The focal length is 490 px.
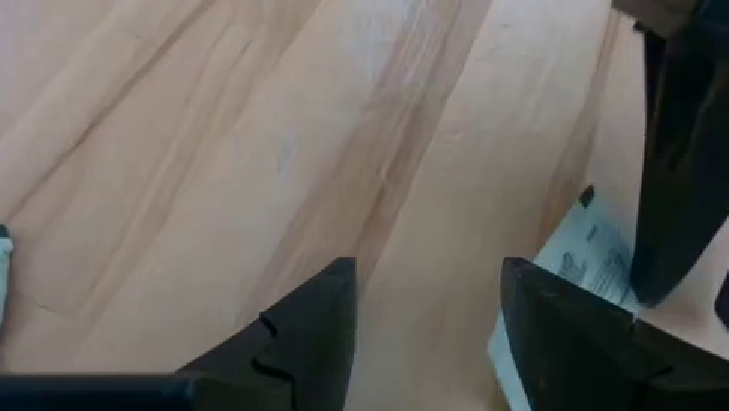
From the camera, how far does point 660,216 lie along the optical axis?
0.389 ft

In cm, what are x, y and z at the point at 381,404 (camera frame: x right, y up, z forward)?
(0.4, -4.2, 10.3)

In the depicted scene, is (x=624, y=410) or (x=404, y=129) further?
(x=404, y=129)

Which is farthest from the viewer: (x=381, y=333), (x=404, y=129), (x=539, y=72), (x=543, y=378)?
(x=539, y=72)

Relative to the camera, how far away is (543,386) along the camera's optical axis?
0.276ft

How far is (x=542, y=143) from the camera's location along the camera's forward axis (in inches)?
5.57

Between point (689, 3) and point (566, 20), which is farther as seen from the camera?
point (566, 20)

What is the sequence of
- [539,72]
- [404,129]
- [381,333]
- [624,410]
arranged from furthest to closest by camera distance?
[539,72] > [404,129] > [381,333] > [624,410]

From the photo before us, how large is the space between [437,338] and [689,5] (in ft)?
0.273

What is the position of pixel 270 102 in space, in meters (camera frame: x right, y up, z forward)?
(-0.024, 0.026, 0.123)

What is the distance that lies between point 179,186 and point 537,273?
7.9 cm

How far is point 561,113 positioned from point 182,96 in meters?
0.110

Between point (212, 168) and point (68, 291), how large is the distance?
0.038m

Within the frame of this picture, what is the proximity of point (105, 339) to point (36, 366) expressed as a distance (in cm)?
1.2

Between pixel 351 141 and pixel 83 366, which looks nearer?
pixel 83 366

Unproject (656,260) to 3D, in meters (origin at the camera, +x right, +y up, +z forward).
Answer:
(0.075, -0.014, 0.122)

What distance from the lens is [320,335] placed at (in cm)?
7.1

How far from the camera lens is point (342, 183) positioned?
0.394 ft

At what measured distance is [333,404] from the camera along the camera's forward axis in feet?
0.274

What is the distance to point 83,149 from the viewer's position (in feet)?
0.352

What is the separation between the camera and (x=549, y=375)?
82 mm

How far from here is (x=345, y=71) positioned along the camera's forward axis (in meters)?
0.133

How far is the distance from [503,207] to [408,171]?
0.091 ft
